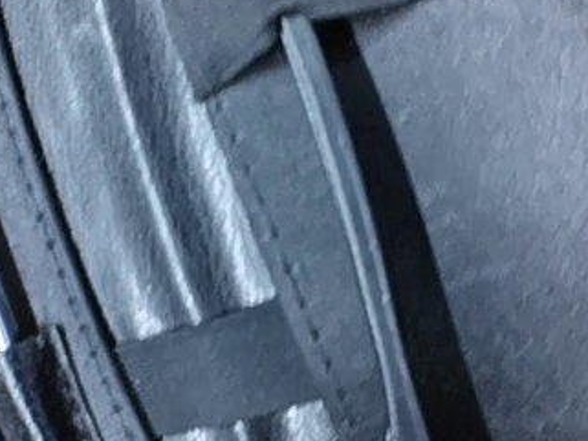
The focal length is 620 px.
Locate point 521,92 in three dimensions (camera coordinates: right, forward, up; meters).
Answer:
(0.029, 0.076, 0.017)

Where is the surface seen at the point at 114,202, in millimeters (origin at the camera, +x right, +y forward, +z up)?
(-28, 96, 3)

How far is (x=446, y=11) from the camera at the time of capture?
7.7cm

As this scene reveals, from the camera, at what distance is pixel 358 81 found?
81mm

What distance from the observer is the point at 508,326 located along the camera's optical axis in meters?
0.081

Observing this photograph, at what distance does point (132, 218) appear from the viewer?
96mm

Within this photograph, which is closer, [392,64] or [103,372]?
[392,64]

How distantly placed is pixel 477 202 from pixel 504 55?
0.020 m

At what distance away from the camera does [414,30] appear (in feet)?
0.257

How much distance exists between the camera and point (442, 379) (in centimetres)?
8.4

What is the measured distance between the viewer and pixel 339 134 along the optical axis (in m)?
0.079

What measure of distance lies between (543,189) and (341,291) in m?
0.031

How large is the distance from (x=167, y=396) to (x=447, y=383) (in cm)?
4.6

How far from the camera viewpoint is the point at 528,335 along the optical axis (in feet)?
0.263

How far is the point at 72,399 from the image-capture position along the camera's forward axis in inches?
4.04

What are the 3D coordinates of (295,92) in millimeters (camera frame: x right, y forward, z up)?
(0, 84, 18)

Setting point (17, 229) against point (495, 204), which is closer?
point (495, 204)

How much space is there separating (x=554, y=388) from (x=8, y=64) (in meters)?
0.102

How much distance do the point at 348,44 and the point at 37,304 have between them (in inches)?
2.68
